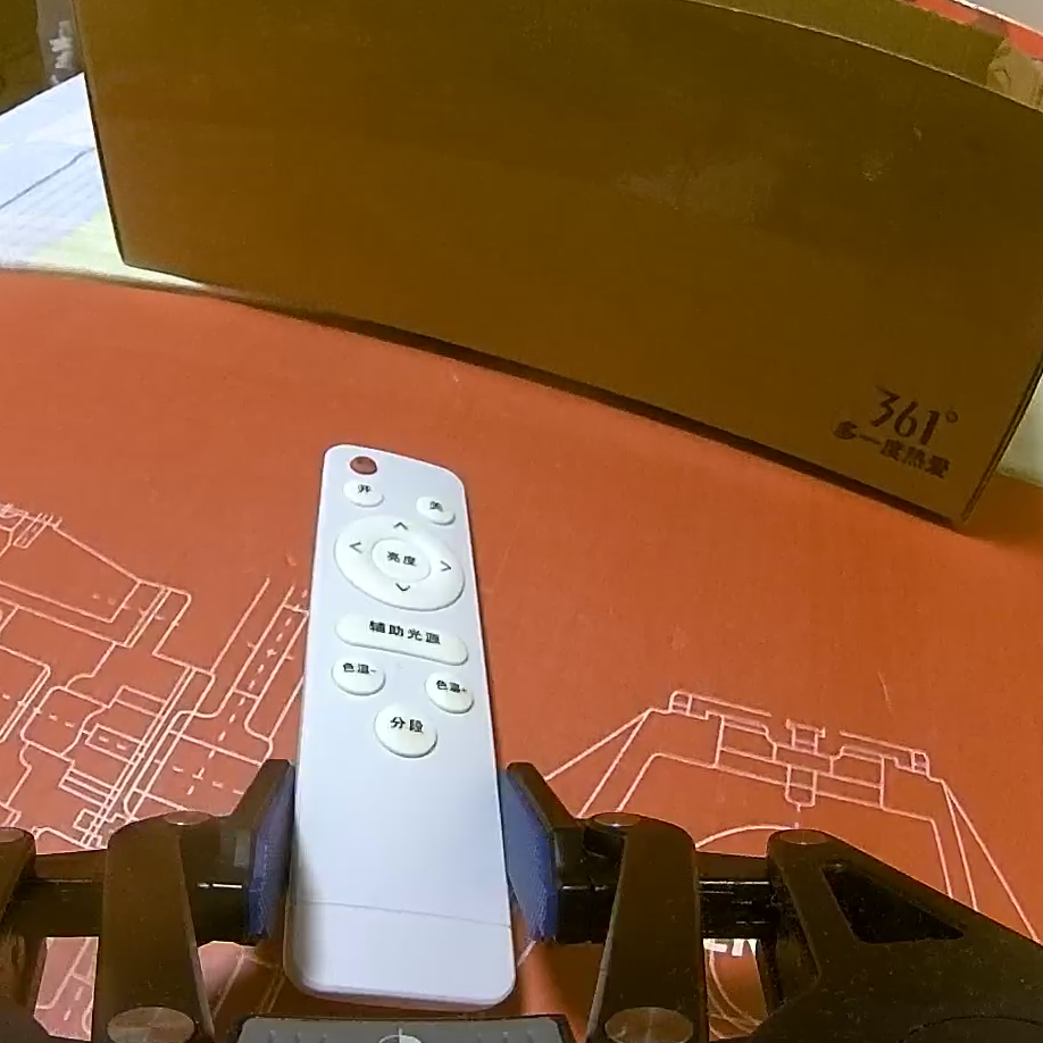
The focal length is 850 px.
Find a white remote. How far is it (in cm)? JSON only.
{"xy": [398, 894], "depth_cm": 12.3}
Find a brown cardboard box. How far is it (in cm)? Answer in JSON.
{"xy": [770, 201], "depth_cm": 18.7}
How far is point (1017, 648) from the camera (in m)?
0.191
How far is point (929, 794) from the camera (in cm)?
16.5
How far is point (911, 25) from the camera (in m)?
0.265
